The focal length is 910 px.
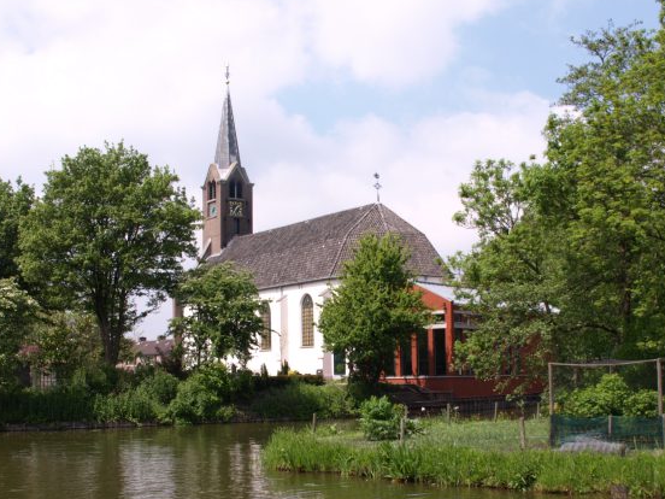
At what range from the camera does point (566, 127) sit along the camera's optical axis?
3289cm

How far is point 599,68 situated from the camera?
3437cm

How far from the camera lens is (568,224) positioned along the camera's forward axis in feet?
103

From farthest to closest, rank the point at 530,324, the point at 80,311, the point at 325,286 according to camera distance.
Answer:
1. the point at 325,286
2. the point at 80,311
3. the point at 530,324

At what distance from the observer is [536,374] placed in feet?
112

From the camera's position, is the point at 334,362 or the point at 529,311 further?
the point at 334,362

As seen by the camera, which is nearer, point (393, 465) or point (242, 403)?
point (393, 465)

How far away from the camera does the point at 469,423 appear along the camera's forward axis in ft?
98.6

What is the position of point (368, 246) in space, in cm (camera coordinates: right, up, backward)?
(191, 16, -4871)

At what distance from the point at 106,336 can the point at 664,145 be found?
32.2 meters

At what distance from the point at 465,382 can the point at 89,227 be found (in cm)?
2222

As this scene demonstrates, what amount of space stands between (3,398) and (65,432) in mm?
3422

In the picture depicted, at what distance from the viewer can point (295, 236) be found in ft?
227

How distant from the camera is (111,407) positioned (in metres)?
43.8

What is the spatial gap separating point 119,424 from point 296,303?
849 inches

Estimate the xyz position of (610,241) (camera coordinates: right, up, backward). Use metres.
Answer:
(9.10, 0.26, -29.39)

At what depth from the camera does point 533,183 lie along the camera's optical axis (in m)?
31.6

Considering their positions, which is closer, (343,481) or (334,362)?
(343,481)

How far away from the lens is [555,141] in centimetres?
3386

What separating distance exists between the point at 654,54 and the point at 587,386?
10.7 metres

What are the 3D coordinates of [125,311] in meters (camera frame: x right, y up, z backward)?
(-11.42, -3.43, -50.87)

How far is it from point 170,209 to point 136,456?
2084 centimetres

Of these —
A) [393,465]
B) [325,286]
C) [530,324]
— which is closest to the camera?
[393,465]
